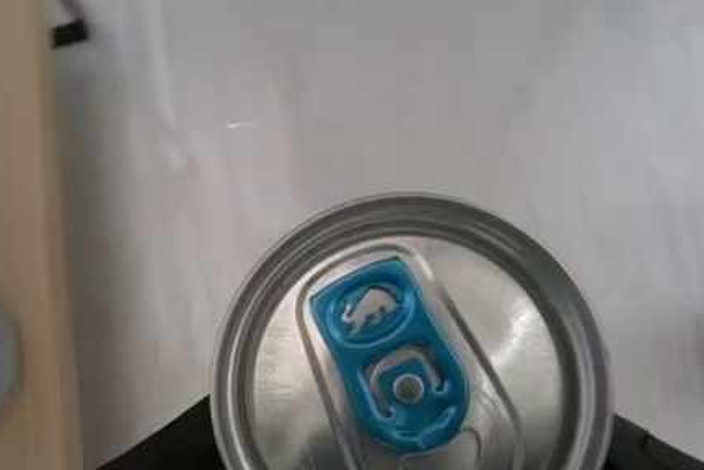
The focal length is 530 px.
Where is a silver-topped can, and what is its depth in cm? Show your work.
Location: (413, 390)
Endpoints: (214, 390), (608, 390)
Size in pixels = 608 − 214 = 394 px
Physical size ≈ 5.3 cm
Depth = focal length × physical size ÷ size in pixels = 530 × 5.3 ÷ 394 = 7.1 cm
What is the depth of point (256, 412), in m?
0.072
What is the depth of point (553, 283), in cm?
7.3
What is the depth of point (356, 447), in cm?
7.2
